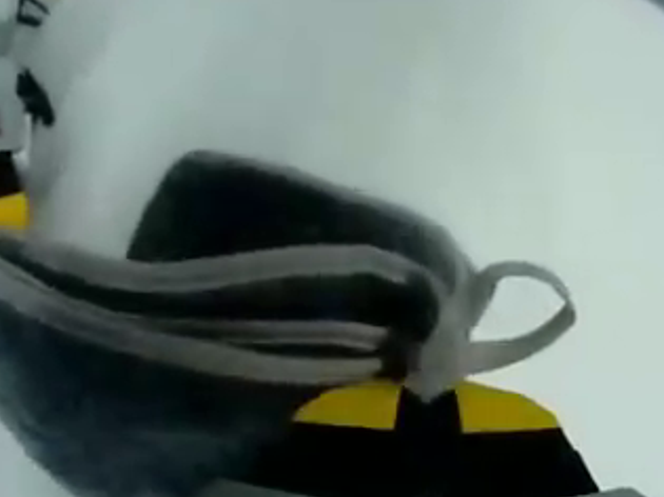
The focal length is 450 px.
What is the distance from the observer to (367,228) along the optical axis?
239 millimetres

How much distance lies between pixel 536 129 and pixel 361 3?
17.9cm

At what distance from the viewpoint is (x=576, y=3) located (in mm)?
378

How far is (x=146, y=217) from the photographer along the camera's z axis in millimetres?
223

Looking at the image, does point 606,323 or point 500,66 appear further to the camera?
point 500,66

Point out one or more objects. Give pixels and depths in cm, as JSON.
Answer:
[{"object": "white table", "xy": [557, 137], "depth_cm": 31.1}]

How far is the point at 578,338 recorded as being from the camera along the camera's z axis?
0.260 m

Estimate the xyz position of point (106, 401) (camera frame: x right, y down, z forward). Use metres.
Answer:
(-0.107, 0.074, 0.182)

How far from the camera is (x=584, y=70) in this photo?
34.2 cm

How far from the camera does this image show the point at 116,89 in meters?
0.278

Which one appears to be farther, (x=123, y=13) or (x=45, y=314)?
(x=123, y=13)

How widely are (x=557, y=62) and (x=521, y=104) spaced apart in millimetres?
78

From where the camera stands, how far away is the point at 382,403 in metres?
0.101

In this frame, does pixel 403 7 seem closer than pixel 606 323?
No

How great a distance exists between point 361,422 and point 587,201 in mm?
282

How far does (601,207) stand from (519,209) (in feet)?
0.254

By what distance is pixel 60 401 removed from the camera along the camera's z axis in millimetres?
184

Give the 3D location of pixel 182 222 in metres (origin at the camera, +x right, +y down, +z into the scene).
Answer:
(-0.077, -0.011, 0.220)
